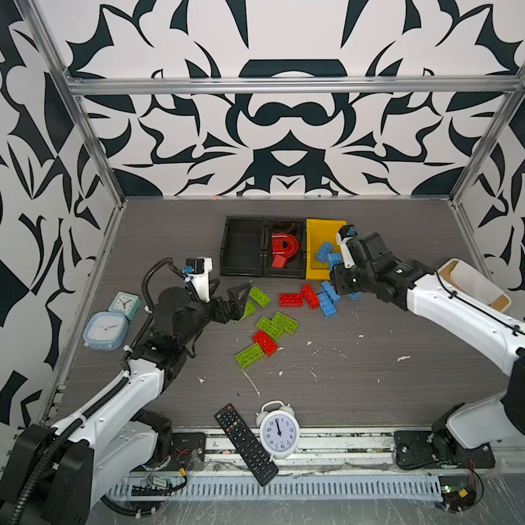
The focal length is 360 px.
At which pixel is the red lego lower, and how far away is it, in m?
(269, 347), 0.898 m
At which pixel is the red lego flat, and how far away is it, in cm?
(286, 300), 97.7 cm
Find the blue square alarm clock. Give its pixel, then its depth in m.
(103, 330), 0.895 m
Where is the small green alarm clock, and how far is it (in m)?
(120, 303), 0.953 m
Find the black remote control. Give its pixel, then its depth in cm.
(241, 436), 75.9 cm
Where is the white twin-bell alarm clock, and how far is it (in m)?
(277, 421), 0.768 m
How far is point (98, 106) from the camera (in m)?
1.017
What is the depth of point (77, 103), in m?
0.978
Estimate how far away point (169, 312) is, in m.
0.618
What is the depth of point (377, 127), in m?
1.085
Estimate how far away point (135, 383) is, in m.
0.548
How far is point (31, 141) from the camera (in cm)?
82.7
